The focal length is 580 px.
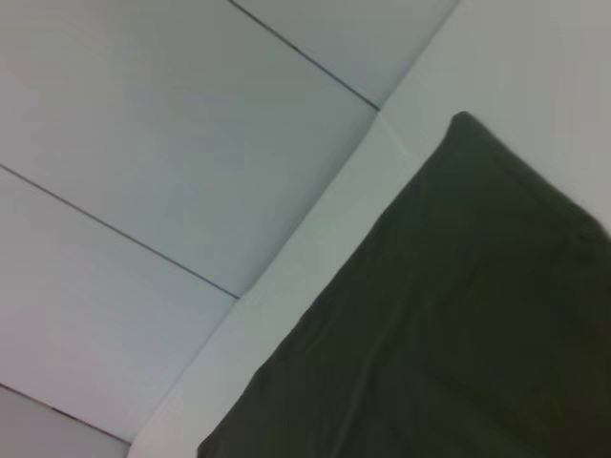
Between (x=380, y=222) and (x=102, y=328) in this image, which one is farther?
(x=102, y=328)

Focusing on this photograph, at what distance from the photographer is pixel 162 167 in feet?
2.826

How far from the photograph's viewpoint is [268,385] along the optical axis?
2.190 feet

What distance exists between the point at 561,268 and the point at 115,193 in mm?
698

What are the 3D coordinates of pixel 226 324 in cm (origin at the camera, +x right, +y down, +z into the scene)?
(-14.2, 15.9, 97.6)

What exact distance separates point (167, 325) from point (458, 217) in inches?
25.96

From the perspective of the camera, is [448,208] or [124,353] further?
[124,353]

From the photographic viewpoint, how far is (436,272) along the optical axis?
47.3cm

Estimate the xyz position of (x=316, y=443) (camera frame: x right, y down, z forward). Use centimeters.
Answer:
(0.5, 18.3, 50.1)

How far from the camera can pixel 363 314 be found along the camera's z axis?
55.0 centimetres

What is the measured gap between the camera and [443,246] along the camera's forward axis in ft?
1.589

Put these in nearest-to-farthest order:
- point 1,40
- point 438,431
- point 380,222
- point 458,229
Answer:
1. point 438,431
2. point 458,229
3. point 380,222
4. point 1,40

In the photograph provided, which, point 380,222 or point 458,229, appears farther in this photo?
point 380,222

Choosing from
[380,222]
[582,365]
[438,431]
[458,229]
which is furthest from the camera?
[380,222]

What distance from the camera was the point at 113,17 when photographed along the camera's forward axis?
764 millimetres

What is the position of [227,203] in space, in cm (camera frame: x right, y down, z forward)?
(-12.9, -4.2, 89.3)

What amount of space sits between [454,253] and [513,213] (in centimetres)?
6.1

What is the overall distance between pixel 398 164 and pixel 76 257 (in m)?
0.554

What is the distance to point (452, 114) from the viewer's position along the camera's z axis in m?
0.614

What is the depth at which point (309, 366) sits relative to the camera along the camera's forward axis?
596 mm

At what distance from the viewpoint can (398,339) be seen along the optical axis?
1.547 feet

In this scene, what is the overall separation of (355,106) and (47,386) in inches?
29.40

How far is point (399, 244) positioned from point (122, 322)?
24.22 inches
